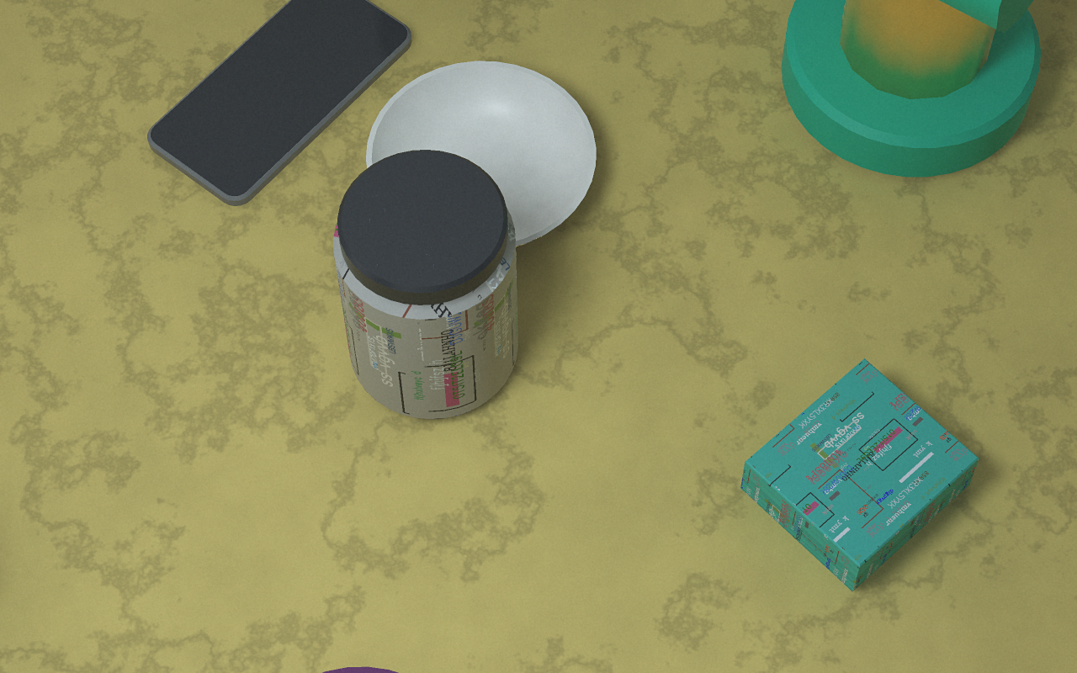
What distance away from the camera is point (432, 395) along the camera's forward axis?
1.099 meters

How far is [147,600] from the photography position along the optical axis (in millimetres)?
1078

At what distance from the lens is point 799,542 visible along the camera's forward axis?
1090mm

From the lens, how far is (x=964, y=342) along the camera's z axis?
45.18 inches

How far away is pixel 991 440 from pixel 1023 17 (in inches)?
9.58

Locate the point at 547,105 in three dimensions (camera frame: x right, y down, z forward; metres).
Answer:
(0.005, -0.124, 1.202)

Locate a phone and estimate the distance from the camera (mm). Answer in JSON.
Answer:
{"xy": [277, 94], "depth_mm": 1217}

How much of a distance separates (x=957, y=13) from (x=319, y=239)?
1.143 feet

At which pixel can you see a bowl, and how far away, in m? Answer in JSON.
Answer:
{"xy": [497, 135], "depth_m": 1.208}

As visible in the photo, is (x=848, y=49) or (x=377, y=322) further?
(x=848, y=49)

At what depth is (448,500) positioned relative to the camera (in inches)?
43.46

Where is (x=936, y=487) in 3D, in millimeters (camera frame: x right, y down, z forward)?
(191, 72, 1073)

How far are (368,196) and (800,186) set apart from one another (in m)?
0.267

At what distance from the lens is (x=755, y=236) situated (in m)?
1.180

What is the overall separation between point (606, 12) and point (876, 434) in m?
0.310

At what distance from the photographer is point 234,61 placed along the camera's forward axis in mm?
1228

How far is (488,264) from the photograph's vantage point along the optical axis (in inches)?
40.46

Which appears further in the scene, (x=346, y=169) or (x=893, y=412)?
(x=346, y=169)

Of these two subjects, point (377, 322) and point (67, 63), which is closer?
point (377, 322)
